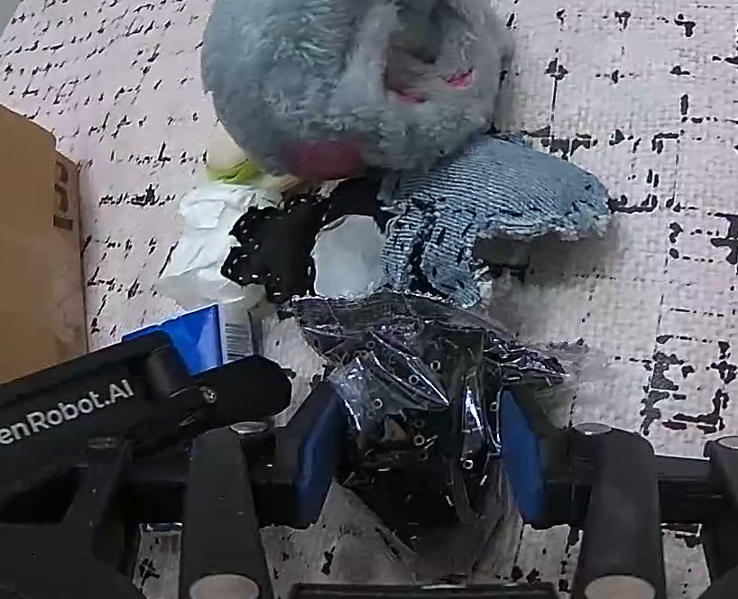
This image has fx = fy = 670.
The depth at pixel <553, 277> is 18.0cm.
The depth at the black perforated bag near <430, 407> is 13.6cm.
The depth at the denim scrap near <493, 200> is 16.9cm.
The depth at pixel <647, 257> is 17.0cm.
The depth at pixel <458, 79> is 17.3cm.
